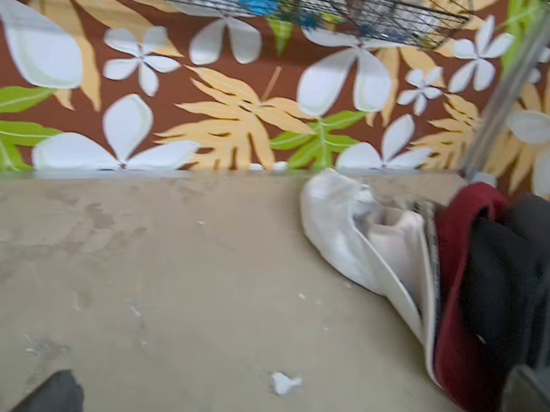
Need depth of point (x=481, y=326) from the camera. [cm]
45.4 cm.
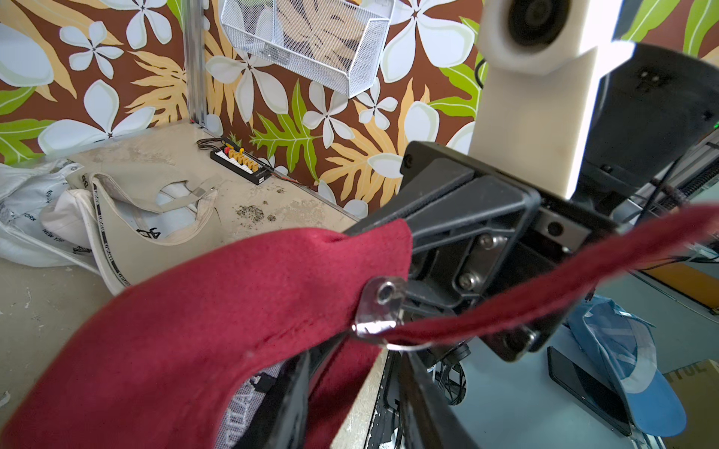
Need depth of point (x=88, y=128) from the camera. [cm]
53.7 cm.
